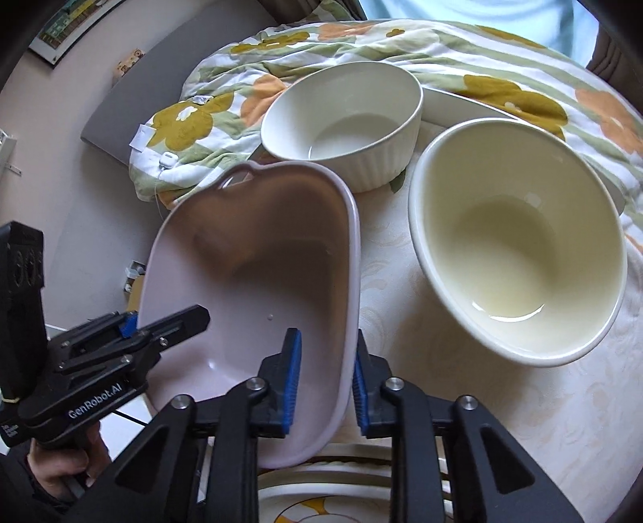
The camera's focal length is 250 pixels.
Input: So how far away from us is pixel <441, 381> in this picture (inches)? Digits only.
Output: 4.4
Input: How much greater is the camera distance to pixel <202, 196> than to pixel <263, 388> (inches)? Digits only.
Output: 3.1
Input: Which one is less deep in the scene, pixel <253, 225> or pixel <412, 419>?
Output: pixel <412, 419>
Input: how far between pixel <412, 419> and pixel <219, 299>
In inches, please. Digits only.
Output: 6.8
Input: Can you tell how far pixel <311, 334> is from the camera (inches)? Digits only.
Output: 6.1
Input: Does the gap between the lens and pixel <219, 299> exceed 3 inches? Yes or no?
Output: Yes.
